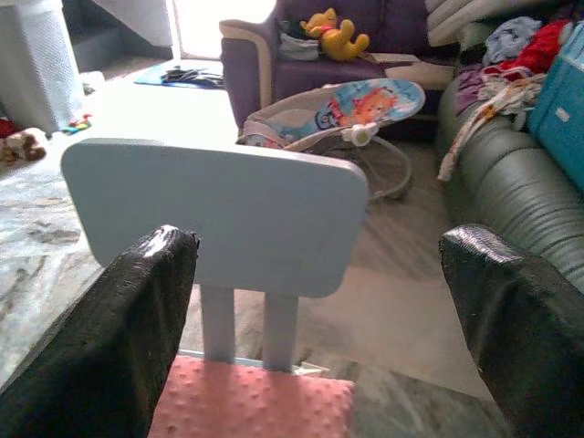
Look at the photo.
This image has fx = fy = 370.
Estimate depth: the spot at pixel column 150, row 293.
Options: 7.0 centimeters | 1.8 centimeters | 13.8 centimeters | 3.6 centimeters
7.0 centimeters
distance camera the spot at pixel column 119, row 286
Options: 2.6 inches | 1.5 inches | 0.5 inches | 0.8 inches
2.6 inches
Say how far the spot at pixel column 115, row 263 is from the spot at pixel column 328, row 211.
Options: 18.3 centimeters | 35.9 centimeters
35.9 centimeters
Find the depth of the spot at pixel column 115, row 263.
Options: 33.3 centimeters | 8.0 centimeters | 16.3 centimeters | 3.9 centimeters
8.0 centimeters
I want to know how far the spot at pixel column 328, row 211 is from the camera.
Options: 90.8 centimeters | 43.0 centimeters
43.0 centimeters
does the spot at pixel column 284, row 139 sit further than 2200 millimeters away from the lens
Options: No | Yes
No
